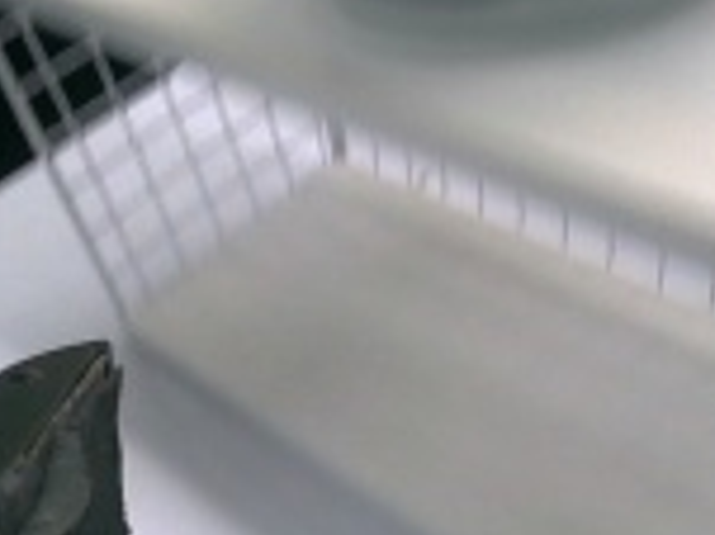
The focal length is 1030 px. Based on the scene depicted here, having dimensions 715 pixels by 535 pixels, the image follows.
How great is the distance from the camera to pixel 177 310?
501mm

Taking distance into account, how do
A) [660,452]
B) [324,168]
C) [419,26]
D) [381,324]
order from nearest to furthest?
[419,26]
[660,452]
[381,324]
[324,168]

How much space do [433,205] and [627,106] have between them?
0.882 feet

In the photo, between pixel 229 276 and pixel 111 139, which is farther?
pixel 111 139

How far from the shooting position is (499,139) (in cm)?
25.0

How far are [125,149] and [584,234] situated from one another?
1.005ft

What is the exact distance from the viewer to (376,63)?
28.5 cm

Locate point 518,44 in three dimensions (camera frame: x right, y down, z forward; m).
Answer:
(0.042, -0.058, 0.277)

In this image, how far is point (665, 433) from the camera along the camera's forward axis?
382 millimetres

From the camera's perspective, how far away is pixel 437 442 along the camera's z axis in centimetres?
40.3

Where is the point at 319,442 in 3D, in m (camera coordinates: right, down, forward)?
(-0.015, 0.072, 0.417)

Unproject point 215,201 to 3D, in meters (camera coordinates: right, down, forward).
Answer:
(-0.079, -0.036, 0.576)

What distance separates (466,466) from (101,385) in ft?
1.015

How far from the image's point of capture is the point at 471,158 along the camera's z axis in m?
0.256

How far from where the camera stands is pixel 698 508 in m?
0.354

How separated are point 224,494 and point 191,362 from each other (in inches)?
2.82

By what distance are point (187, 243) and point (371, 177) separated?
10.6cm

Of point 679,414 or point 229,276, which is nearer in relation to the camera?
point 679,414

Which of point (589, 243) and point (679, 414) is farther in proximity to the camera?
point (589, 243)

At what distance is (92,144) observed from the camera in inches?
26.04

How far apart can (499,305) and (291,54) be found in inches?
7.52

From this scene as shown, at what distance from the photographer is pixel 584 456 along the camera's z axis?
1.253ft

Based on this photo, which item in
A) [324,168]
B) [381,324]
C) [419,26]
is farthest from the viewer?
[324,168]
